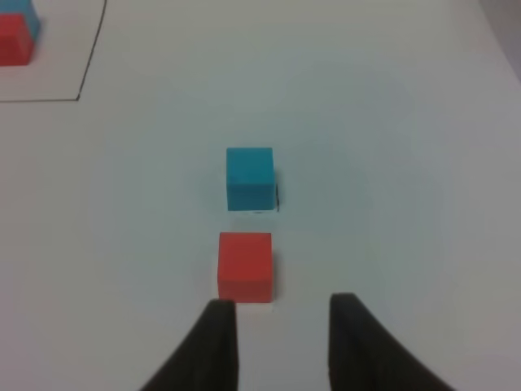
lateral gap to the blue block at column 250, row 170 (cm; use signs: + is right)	-0.4
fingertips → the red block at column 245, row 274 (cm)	24.1
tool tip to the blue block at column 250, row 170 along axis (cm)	29.6
